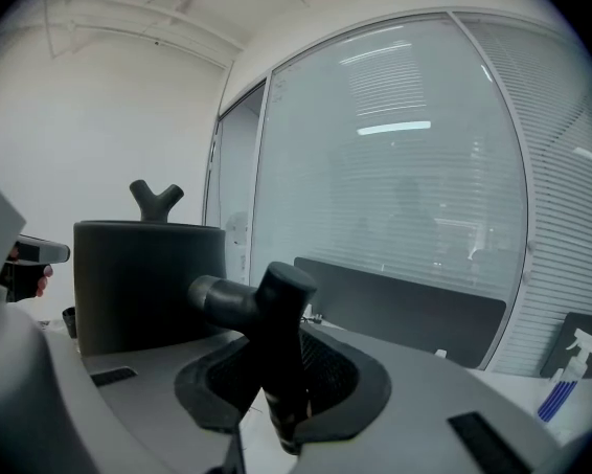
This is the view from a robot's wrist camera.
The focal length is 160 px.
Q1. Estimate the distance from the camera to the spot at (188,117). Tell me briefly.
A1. The spot at (188,117) is at a depth of 1.43 meters.

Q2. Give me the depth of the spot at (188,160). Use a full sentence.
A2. The distance from the camera to the spot at (188,160) is 1.53 meters.

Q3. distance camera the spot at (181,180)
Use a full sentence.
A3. Measured from the camera, the spot at (181,180) is 1.50 meters away.

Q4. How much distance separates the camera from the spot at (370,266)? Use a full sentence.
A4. From the lens, the spot at (370,266) is about 0.56 meters away.

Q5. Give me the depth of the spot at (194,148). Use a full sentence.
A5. From the viewpoint of this photo, the spot at (194,148) is 1.55 meters away.

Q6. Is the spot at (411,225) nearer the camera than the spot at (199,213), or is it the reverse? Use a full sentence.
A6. The nearer to the camera, of the spot at (411,225) and the spot at (199,213), is the spot at (411,225).

